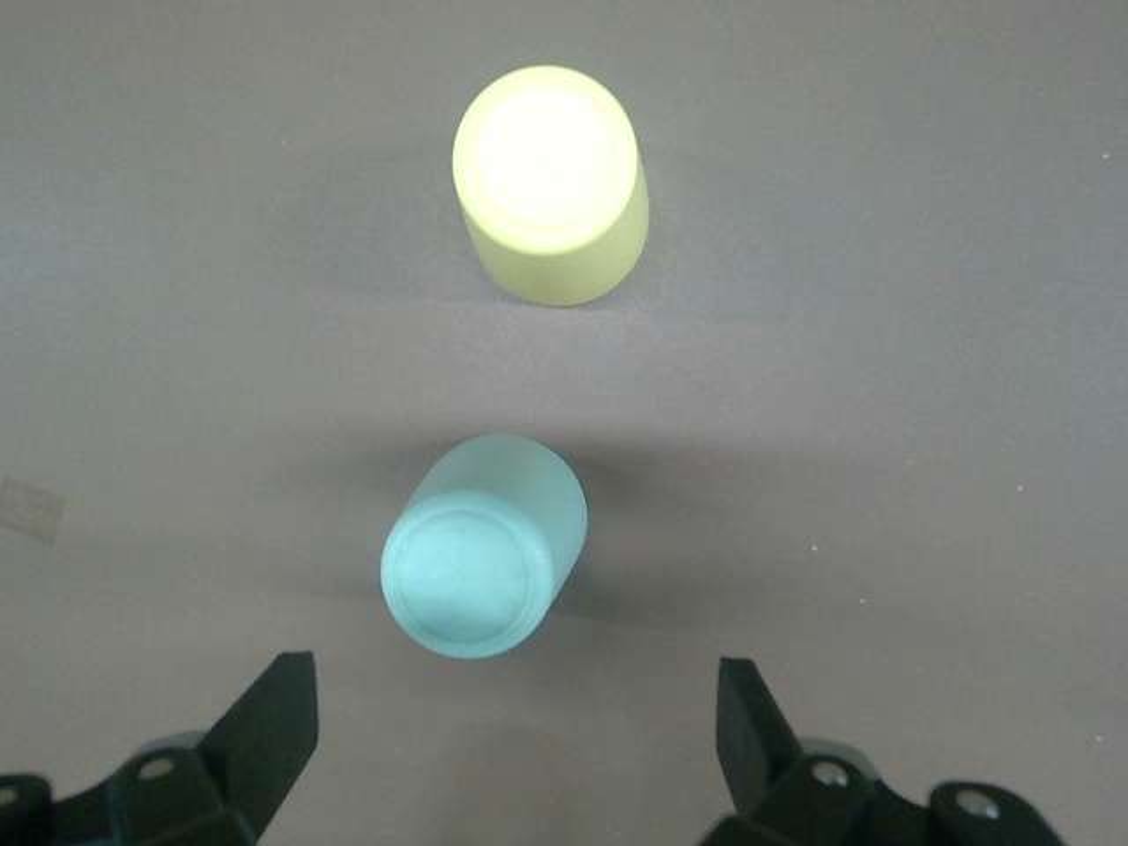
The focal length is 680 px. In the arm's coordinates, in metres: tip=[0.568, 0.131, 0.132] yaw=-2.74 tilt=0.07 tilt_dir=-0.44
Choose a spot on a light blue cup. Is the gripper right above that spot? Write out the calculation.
Light blue cup: at (483, 545)
Where the gripper would land: (540, 602)
Gap right in the image: about -0.017 m
Gap up in the image: about 0.018 m
Image right, in the arm's axes = (cos(yaw), sin(yaw)) = (cos(-2.74), sin(-2.74)) = (-0.920, -0.391)
Image up, in the arm's axes = (-sin(yaw), cos(yaw)) = (0.391, -0.920)
Move = gap right * image right + gap up * image up = -0.017 * (-0.920, -0.391) + 0.018 * (0.391, -0.920) = (0.023, -0.010) m
New position = tip + move = (0.568, 0.131) + (0.023, -0.010) = (0.591, 0.121) m
Length of the move = sqrt(0.023^2 + (-0.010)^2) = 0.025 m
Lined up (within 0.02 m)? 0.025 >= 0.02, so no
